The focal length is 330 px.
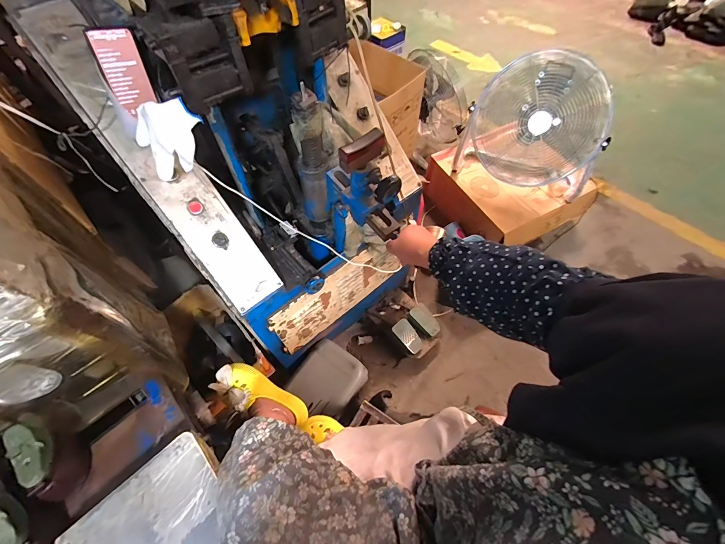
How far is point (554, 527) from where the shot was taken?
0.246 metres

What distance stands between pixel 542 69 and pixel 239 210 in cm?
130.2

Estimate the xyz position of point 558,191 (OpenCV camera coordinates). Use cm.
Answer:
(93.6, -38.6, 158.3)

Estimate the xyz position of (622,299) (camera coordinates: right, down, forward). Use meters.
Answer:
(0.195, 0.021, 0.249)

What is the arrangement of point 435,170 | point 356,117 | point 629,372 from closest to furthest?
point 629,372 → point 356,117 → point 435,170

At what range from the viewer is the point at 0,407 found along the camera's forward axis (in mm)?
461

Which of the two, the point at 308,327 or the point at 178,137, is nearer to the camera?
the point at 178,137

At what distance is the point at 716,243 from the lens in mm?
1668

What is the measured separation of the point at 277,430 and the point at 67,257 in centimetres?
45.2

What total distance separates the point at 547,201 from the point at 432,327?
845mm

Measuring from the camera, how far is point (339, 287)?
1052 millimetres

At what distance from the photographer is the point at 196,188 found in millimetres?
773

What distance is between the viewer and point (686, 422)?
189mm

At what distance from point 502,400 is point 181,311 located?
1267 mm

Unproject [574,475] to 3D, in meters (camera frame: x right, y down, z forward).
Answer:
(0.154, 0.147, 0.240)

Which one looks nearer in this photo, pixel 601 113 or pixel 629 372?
pixel 629 372

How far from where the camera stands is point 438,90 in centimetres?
175.9

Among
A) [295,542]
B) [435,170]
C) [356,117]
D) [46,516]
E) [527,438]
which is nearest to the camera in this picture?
[527,438]

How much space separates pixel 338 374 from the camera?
3.909ft

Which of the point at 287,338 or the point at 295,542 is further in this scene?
the point at 287,338

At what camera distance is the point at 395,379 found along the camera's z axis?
4.475 feet

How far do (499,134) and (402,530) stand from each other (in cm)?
158.7

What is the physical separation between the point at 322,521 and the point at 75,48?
984 millimetres
